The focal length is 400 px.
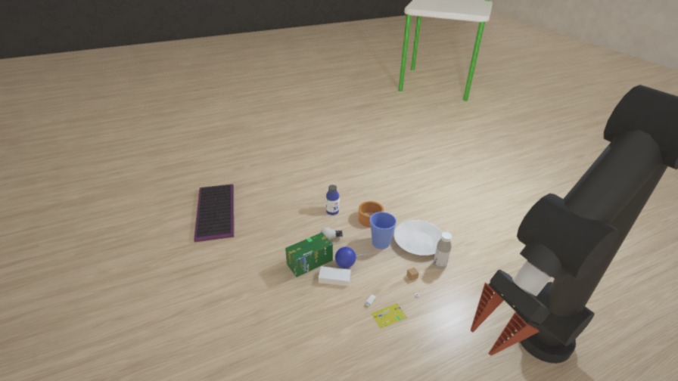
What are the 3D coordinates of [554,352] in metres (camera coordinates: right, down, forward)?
(0.536, 0.404, 0.990)

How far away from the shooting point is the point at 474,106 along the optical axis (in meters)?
2.229

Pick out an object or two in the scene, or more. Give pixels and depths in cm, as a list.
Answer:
- plate (418, 236): 136.3 cm
- ball (345, 257): 120.8 cm
- block (334, 276): 119.2 cm

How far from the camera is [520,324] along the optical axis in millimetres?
670

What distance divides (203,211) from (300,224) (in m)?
0.356

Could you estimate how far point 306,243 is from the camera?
4.031 ft

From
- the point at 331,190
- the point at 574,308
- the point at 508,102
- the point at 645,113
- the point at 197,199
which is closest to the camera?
the point at 645,113

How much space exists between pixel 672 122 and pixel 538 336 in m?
0.625

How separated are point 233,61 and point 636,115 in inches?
100.65

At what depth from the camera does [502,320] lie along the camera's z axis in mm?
1105

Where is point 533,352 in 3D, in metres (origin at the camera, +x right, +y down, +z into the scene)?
(0.494, 0.412, 1.008)

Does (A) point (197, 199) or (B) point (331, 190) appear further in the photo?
(A) point (197, 199)

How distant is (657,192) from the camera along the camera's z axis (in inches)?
62.92

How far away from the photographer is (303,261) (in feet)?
3.916

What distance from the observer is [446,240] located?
1.184 meters

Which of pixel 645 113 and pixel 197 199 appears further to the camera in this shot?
pixel 197 199

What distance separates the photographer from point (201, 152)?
1.792m

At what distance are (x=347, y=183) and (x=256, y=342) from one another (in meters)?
0.761
